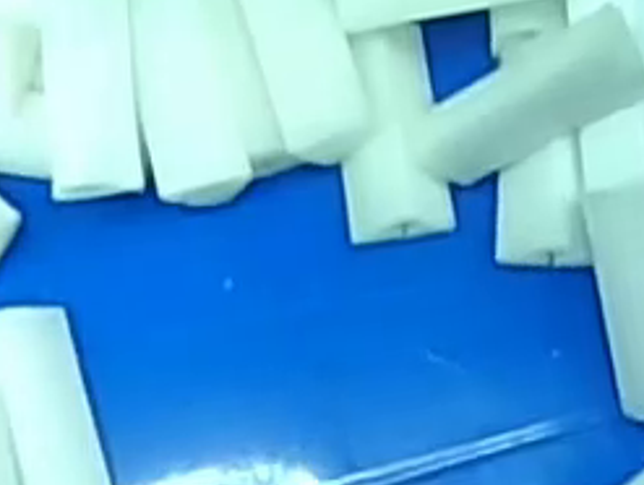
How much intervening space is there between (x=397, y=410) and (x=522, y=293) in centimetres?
3.4

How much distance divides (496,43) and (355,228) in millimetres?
49

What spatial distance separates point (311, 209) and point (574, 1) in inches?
2.64

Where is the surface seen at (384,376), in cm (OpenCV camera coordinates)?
(1.2, 2.6, 30.4)

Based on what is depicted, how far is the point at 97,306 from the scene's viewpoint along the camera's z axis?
1.003 ft

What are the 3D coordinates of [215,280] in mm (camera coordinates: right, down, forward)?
(-21, 7, 308)

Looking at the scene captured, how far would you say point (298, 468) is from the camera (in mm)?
302

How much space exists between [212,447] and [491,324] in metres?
0.059

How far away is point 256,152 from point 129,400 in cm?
5.4

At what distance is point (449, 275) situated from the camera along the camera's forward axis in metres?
0.307

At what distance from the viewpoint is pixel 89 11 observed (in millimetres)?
298

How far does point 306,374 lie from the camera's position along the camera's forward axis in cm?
30.6

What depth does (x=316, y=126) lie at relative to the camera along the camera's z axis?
0.301 m

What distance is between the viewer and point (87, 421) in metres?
0.300

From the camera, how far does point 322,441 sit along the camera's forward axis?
0.303 m

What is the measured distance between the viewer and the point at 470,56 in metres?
0.315

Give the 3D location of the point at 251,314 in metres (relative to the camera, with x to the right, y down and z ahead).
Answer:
(-0.014, 0.014, 0.308)

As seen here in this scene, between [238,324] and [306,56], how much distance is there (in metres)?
0.055
